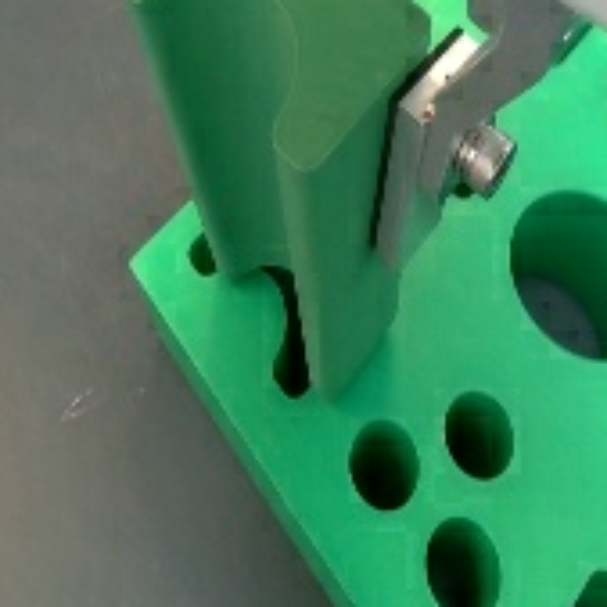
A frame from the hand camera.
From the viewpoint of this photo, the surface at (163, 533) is 22.3 centimeters away.
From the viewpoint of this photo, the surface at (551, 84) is 23.4 centimeters away.
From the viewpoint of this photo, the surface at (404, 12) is 10.8 centimeters away.
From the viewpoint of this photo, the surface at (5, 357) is 24.9 centimeters away.
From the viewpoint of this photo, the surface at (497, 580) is 17.2 centimeters away.
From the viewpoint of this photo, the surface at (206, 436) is 23.6 centimeters away.
